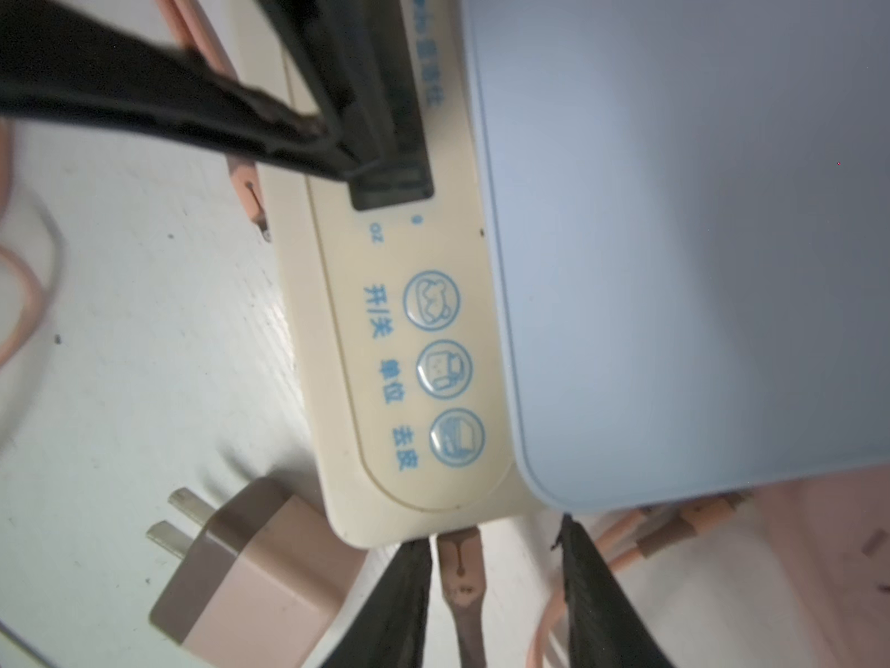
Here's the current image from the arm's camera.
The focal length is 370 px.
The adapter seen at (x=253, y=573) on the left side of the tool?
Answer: Yes
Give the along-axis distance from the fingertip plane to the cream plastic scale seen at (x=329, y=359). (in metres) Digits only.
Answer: 0.007
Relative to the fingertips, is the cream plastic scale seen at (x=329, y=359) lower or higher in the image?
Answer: Higher
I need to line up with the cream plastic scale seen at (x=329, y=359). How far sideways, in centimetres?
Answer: 3.5 left
